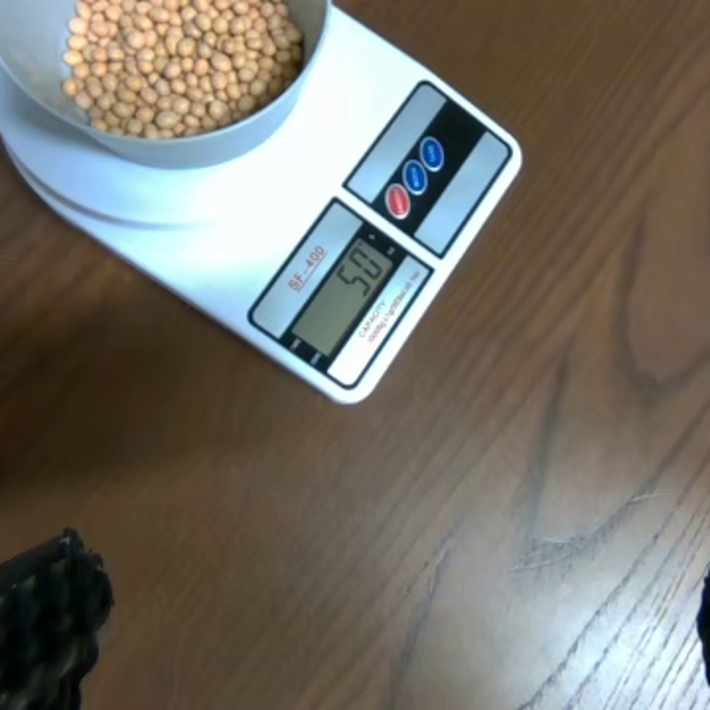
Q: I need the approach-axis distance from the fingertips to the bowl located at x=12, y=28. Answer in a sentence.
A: The bowl located at x=12, y=28 lies ahead of the gripper tips, along the gripper axis, by 17.5 centimeters.
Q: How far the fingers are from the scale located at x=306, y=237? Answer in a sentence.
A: Measured from the fingertips, the scale located at x=306, y=237 is 20.6 centimeters away.
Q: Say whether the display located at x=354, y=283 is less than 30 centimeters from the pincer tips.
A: yes
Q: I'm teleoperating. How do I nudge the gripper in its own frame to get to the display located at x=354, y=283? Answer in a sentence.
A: In gripper coordinates, the offset from the fingertips to the display located at x=354, y=283 is 2.4 centimeters left, 2.3 centimeters down and 19.5 centimeters forward.
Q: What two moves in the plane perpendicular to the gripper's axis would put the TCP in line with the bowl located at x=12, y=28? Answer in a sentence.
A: In the end effector's frame, pointing the fingers straight at the bowl located at x=12, y=28 calls for a shift of 13.7 centimeters left and 7.7 centimeters up.
